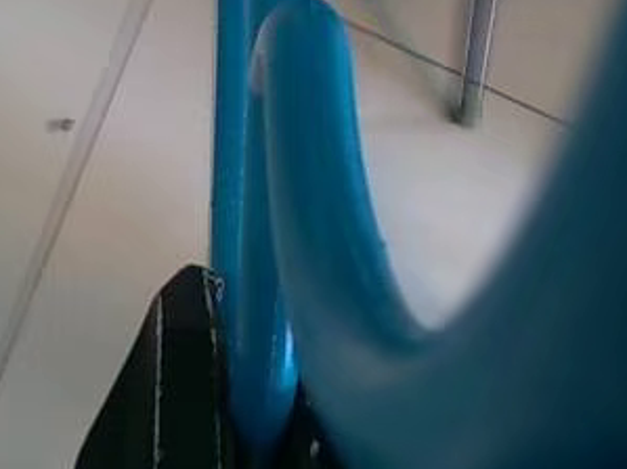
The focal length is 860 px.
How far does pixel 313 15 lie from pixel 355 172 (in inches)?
0.59

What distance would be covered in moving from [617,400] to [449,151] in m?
0.898

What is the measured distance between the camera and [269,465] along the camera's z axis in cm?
7.6

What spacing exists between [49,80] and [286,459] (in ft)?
2.525

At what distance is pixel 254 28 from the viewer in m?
0.086

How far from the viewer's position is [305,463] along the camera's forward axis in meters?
0.073

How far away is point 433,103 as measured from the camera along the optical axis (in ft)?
3.098

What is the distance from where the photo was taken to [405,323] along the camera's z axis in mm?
69

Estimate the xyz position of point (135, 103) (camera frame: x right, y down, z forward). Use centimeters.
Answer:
(-17.0, -12.6, 81.3)

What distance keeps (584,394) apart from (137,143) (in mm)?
777

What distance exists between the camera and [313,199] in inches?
2.74

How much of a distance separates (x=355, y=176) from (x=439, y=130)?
2.902ft

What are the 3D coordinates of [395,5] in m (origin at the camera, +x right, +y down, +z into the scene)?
(0.089, -0.251, 0.952)

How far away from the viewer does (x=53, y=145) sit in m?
0.775

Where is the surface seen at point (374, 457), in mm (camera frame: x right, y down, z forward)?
(4, 17, 68)

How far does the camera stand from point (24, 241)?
747mm

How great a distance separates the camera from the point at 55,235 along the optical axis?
2.490 feet
